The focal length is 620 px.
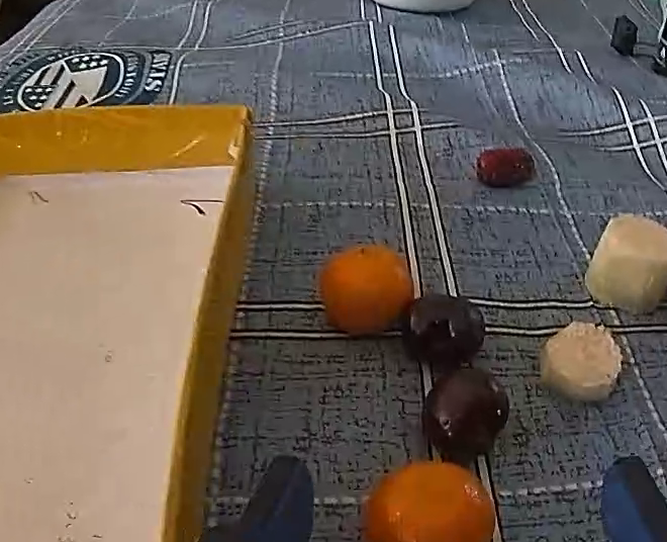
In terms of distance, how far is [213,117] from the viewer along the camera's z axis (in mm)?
301

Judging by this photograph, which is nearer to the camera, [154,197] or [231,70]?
[154,197]

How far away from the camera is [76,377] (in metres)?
0.22

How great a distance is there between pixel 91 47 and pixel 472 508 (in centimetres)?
47.0

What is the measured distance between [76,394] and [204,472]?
0.06 m

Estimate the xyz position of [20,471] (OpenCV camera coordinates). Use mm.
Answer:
(-109, 64, 184)

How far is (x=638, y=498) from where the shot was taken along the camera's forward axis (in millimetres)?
89

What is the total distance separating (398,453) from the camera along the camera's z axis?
19.5 cm

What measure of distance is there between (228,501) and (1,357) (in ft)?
0.38

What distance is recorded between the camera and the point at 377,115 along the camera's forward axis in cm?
36.5

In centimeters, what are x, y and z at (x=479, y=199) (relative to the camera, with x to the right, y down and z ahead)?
(7.3, -3.7, 30.8)

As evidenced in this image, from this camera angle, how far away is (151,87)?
406 mm

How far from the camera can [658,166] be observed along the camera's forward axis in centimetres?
34.3

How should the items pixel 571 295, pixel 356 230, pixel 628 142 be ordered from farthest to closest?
1. pixel 628 142
2. pixel 356 230
3. pixel 571 295

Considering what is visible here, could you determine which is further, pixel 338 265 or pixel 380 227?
pixel 380 227

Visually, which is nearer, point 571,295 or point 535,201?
point 571,295

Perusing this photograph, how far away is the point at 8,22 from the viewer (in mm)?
1343

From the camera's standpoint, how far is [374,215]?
29.5 centimetres

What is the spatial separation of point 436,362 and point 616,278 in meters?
0.09

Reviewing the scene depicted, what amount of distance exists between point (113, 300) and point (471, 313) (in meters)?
0.14

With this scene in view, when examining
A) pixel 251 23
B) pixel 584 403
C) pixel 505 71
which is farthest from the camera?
pixel 251 23

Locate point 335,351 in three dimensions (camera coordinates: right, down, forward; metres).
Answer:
(0.000, 0.030, 0.232)
